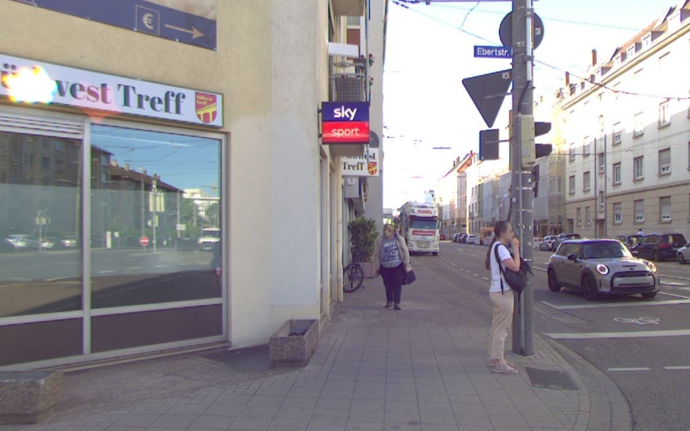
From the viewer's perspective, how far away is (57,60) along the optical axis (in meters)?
6.36

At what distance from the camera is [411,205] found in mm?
45191

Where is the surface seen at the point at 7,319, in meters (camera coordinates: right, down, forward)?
(-3.23, 0.97, 6.19)

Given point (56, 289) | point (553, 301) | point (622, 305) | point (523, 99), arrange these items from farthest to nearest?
point (553, 301) > point (622, 305) > point (523, 99) > point (56, 289)

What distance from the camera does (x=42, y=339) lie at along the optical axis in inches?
251

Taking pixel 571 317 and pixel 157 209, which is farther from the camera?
pixel 571 317

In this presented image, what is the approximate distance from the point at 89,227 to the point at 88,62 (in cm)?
166

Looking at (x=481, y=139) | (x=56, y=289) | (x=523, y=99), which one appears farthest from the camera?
(x=481, y=139)

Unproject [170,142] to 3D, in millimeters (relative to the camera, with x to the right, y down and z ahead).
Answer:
(-2098, -850, 7720)

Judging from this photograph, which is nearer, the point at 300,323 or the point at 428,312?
the point at 300,323

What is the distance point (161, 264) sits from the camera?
7311 millimetres

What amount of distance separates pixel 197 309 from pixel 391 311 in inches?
170

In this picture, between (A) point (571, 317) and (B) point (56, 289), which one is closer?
(B) point (56, 289)

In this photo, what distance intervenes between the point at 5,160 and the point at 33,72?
538 cm

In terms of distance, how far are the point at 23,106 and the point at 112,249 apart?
1.62 metres

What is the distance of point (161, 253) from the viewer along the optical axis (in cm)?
733

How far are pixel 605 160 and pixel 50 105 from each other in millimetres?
52840

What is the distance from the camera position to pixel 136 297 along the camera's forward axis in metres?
7.07

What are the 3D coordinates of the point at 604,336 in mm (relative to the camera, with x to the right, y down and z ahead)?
(3975, 1795, 9070)

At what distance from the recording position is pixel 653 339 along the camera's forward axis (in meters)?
8.64

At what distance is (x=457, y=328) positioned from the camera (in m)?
9.08

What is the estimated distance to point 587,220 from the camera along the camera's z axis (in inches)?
2236

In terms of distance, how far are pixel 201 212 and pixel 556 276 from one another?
12027 millimetres
